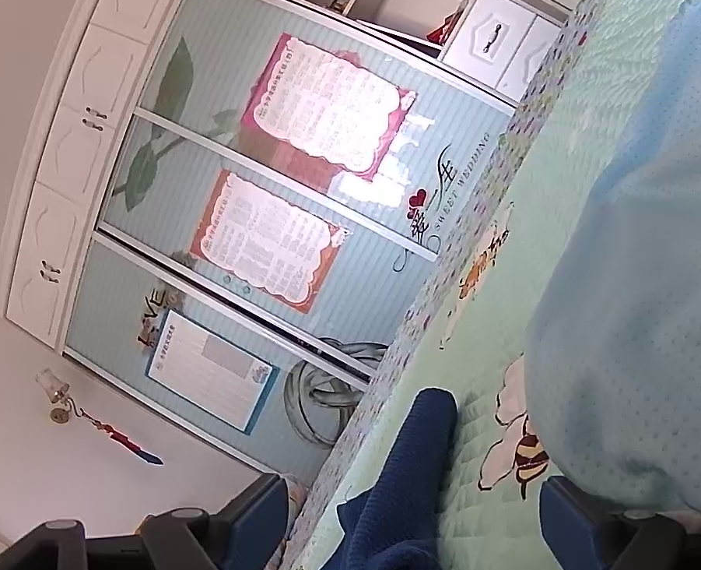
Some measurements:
<question>Nearer to camera: the surface at (x=296, y=85), or the surface at (x=309, y=445)?</question>
<answer>the surface at (x=296, y=85)</answer>
<question>Nearer to camera: the surface at (x=489, y=473), or the surface at (x=70, y=131)?</question>
<answer>the surface at (x=489, y=473)</answer>
<question>If you stretched a string from the surface at (x=296, y=85) straight to the surface at (x=489, y=473), how long would it be?</question>
<answer>2.31 m</answer>
<question>Tell me the distance from the camera to the surface at (x=370, y=341).</question>
<answer>2.60 m</answer>
<question>How far is the surface at (x=309, y=445) to the surface at (x=297, y=160)?</question>
<answer>1.35 m</answer>
